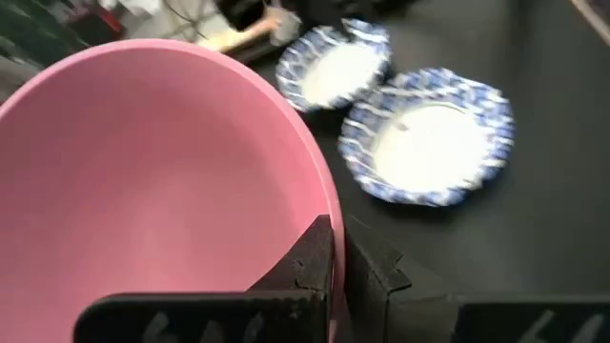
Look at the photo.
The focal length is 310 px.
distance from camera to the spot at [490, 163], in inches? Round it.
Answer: 12
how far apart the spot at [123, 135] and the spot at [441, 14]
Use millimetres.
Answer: 514
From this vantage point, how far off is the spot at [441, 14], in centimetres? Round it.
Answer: 49
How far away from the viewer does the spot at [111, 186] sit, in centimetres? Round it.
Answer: 15
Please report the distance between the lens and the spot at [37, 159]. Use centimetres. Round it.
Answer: 13
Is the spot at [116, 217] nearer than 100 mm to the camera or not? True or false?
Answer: false
